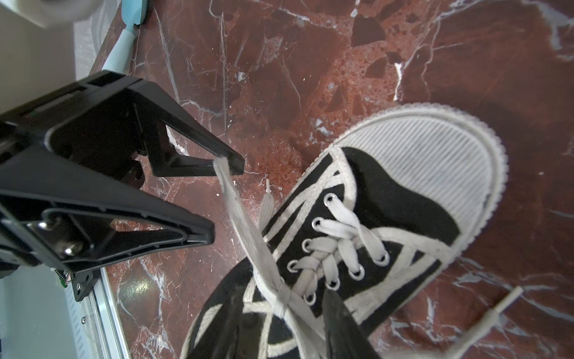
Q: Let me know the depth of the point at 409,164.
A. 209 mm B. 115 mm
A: B. 115 mm
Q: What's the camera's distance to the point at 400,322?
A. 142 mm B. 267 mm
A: A. 142 mm
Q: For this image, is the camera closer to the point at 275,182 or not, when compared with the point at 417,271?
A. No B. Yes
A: A. No
